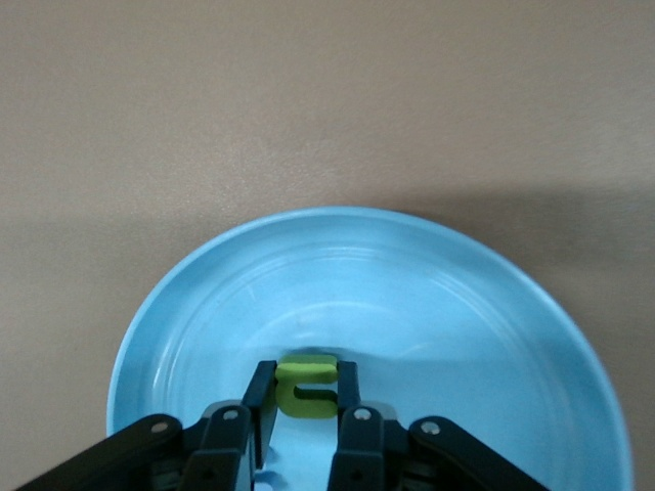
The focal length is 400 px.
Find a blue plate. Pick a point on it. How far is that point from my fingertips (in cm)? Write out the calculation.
Where the fingertips would meet: pixel (305, 399), depth ≈ 16.4 cm
Blue plate: pixel (453, 337), depth ≈ 15.9 cm
Ahead = object depth - fingertip depth = 15.9 - 16.4 = -0.5 cm
Right of the fingertips ≈ 6.0 cm
Down from the fingertips ≈ -2.7 cm
Total distance = √(ahead² + right² + down²) = √((-0.5)² + 6.0² + (-2.7)²) = 6.6 cm
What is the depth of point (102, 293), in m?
0.191
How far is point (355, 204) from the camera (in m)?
0.165
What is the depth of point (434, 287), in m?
0.155
